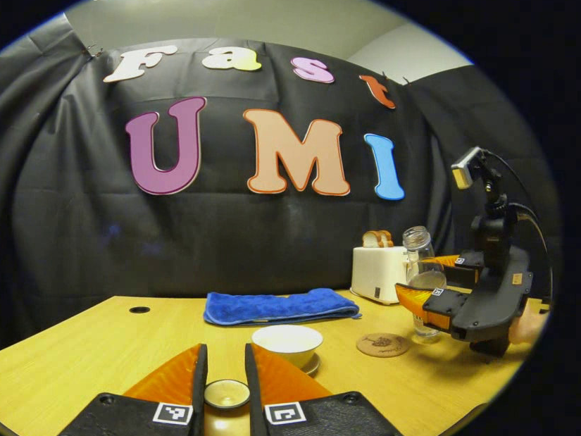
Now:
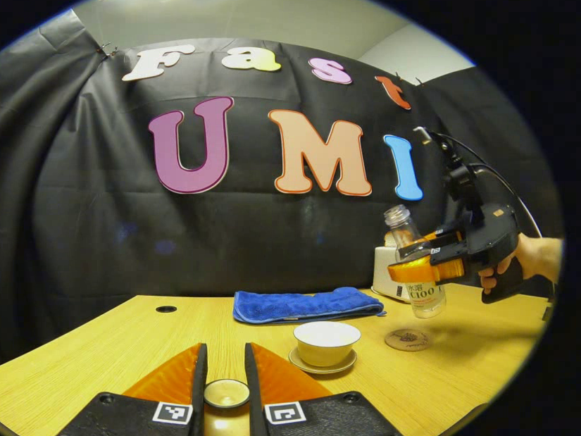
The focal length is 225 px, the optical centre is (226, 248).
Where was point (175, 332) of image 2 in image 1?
[144, 333]
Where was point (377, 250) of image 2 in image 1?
[356, 250]
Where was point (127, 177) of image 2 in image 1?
[104, 179]
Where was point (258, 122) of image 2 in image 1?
[234, 122]
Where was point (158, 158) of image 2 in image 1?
[134, 159]
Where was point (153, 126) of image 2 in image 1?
[130, 127]
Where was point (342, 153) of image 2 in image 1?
[319, 152]
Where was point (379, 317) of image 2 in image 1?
[354, 319]
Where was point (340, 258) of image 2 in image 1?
[316, 258]
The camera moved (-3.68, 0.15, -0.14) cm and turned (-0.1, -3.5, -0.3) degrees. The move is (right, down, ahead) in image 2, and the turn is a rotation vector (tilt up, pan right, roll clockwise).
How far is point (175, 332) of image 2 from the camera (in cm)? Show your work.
Match in image 1: (144, 333)
Lens distortion: too large to triangulate
Depth: about 38.2 cm
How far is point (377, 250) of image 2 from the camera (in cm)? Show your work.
Match in image 1: (356, 250)
Lens distortion: too large to triangulate
Depth: about 58.0 cm
